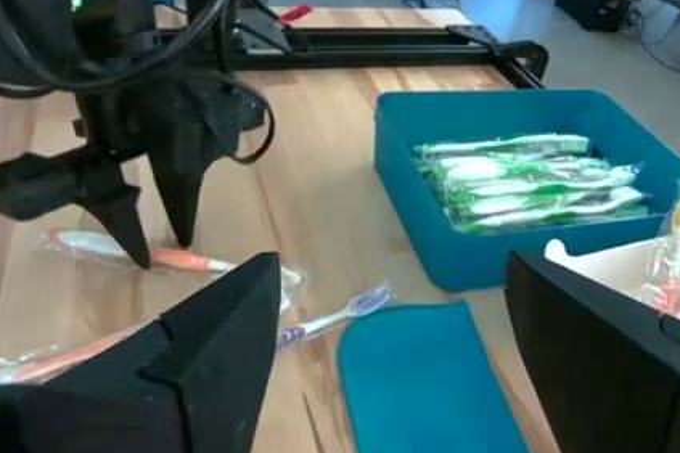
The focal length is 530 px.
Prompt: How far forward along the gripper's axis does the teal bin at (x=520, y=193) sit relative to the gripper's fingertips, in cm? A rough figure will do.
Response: 32cm

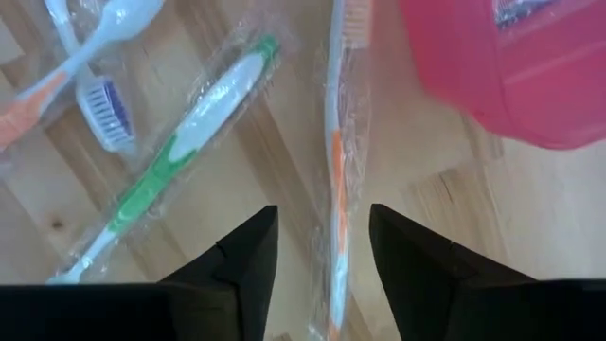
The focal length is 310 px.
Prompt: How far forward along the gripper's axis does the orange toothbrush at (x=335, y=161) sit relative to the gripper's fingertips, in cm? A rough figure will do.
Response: 5cm

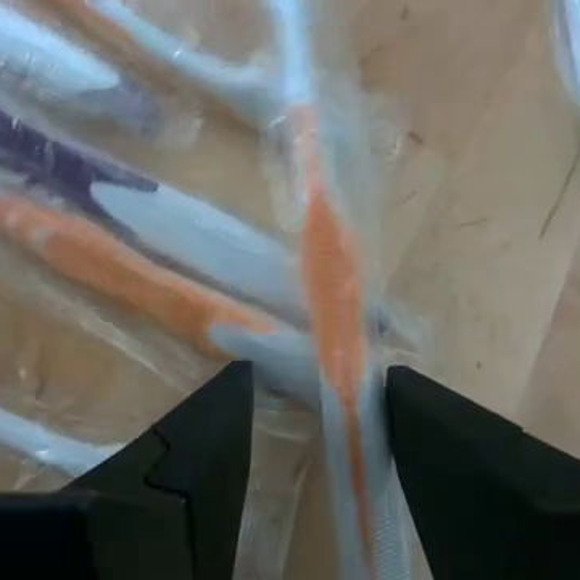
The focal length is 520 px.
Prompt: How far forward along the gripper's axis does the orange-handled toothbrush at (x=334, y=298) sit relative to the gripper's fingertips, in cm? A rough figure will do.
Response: 1cm

